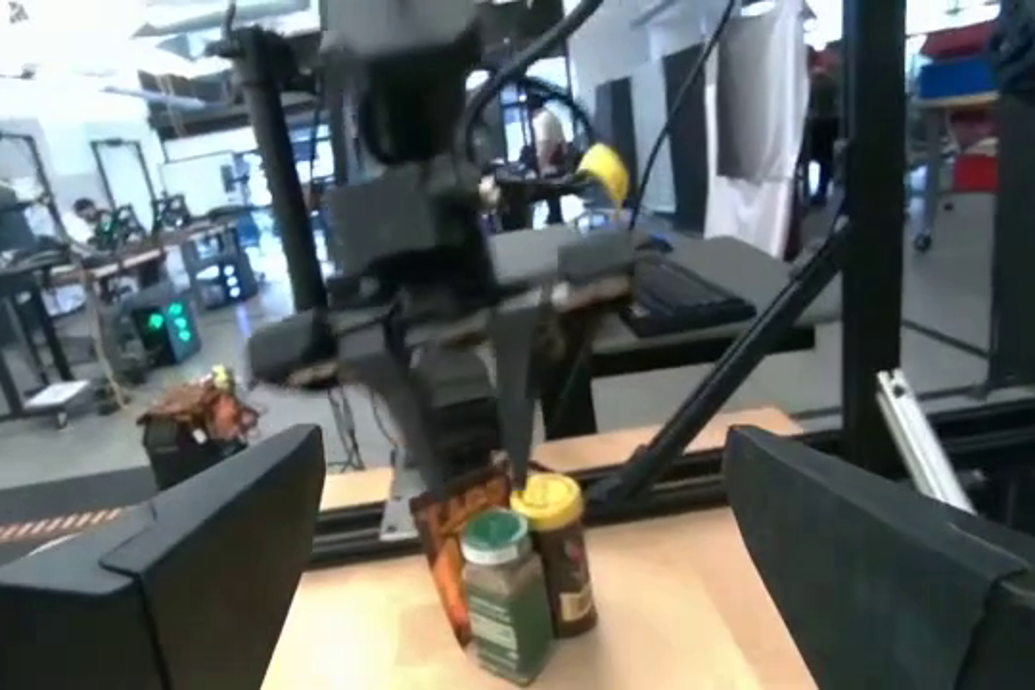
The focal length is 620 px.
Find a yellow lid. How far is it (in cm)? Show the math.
Pixel: (549, 501)
Opposite edges: (510, 502), (583, 502)
Size in pixels = 583 - 510 = 73 px
Real size ≈ 4.9 cm
Depth = focal length × real size / size in pixels = 620 × 4.9 / 73 = 41.6 cm
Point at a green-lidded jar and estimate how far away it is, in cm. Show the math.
Pixel: (501, 574)
Opposite edges: (468, 603), (546, 589)
Size in pixels = √((546 - 468)² + (603 - 589)²) = 79 px
Real size ≈ 5.1 cm
Depth = focal length × real size / size in pixels = 620 × 5.1 / 79 = 40.0 cm
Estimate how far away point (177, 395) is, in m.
2.50
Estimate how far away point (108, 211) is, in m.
4.62
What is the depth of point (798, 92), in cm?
369.6
